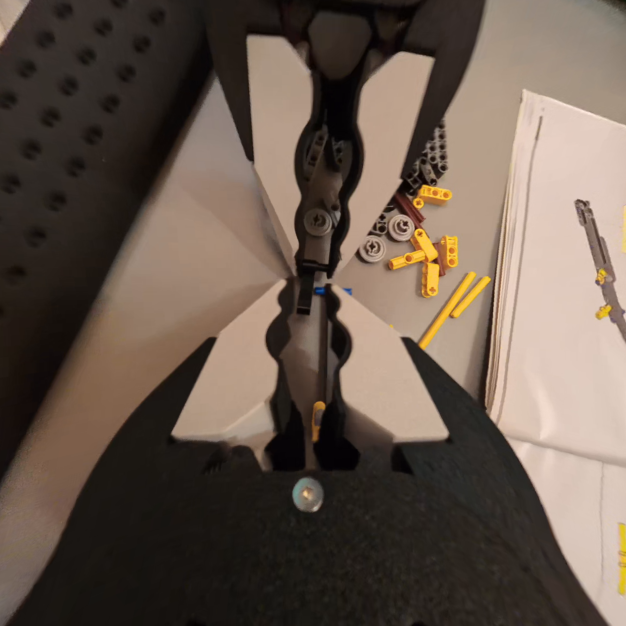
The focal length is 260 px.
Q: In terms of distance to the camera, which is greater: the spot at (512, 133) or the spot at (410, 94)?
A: The spot at (512, 133).
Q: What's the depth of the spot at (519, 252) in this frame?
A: 18.6 centimeters.
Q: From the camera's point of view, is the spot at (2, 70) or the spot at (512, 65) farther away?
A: The spot at (512, 65).
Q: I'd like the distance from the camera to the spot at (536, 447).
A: 17.3 centimeters.
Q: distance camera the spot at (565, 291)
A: 18.7 centimeters.
